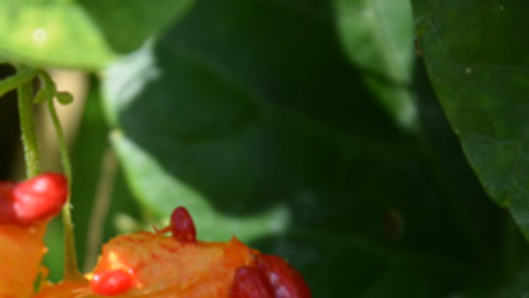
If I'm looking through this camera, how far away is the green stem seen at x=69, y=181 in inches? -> approx. 8.7 in
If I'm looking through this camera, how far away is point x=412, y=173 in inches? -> approx. 11.5 in
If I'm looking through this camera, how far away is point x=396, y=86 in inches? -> approx. 11.5 in
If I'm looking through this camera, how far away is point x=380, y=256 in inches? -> approx. 11.5 in
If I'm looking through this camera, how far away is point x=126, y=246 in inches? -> approx. 8.6 in
